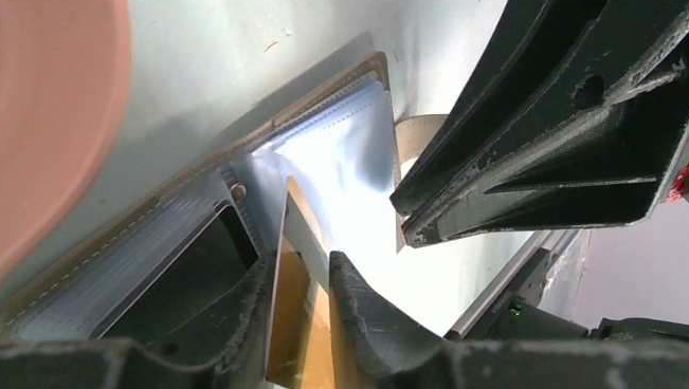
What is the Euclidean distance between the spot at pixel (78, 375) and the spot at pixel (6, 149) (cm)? 7.3
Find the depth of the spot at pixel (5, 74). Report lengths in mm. 87
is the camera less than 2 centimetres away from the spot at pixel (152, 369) No
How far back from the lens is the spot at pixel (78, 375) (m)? 0.031
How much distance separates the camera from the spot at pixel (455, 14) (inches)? 8.9
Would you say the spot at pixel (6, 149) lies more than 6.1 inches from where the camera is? No
